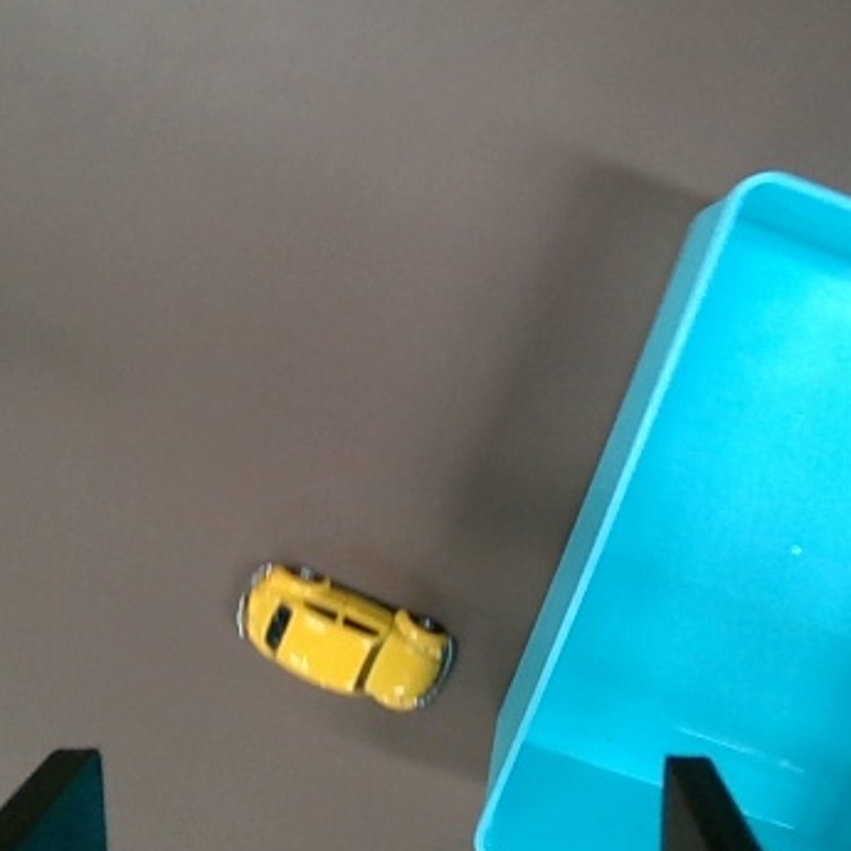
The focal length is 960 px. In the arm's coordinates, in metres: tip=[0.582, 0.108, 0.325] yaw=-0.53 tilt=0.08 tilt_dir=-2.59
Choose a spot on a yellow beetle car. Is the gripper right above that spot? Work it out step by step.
Yellow beetle car: at (319, 630)
Spot straight below the gripper: (452, 424)
Offset right in the image ≈ -0.068 m
Offset up in the image ≈ -0.100 m
Image right, in the arm's axes = (cos(yaw), sin(yaw)) = (cos(-0.53), sin(-0.53)) = (0.863, -0.506)
Image up, in the arm's axes = (-sin(yaw), cos(yaw)) = (0.506, 0.863)
Move = offset right × image right + offset up × image up = -0.068 × (0.863, -0.506) + (-0.100) × (0.506, 0.863) = (-0.109, -0.052) m
Goal = tip + move = (0.582, 0.108) + (-0.109, -0.052) = (0.473, 0.056) m
Length of the move = √((-0.109)² + (-0.052)²) = 0.121 m
Lined up (within 0.02 m)? 0.121 ≥ 0.02, so no
